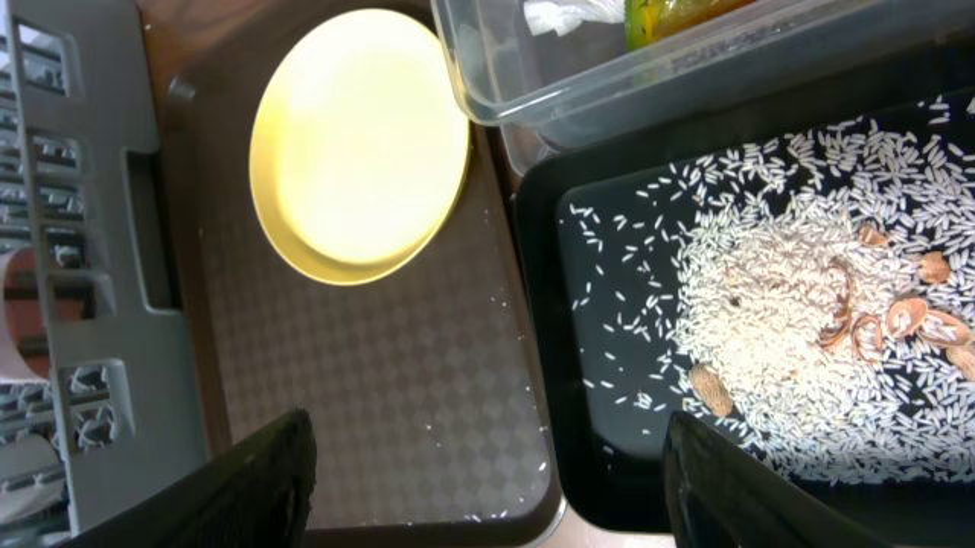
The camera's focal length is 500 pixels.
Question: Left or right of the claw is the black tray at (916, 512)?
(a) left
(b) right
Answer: b

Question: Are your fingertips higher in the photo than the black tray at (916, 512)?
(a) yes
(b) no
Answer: a

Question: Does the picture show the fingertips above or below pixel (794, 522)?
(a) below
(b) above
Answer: b

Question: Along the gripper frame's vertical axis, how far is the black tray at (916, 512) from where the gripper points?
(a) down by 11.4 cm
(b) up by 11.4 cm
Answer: a

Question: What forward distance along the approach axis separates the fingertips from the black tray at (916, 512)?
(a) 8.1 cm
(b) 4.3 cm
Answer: a

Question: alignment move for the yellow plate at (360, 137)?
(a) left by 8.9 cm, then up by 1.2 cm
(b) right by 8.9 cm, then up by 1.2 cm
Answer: a

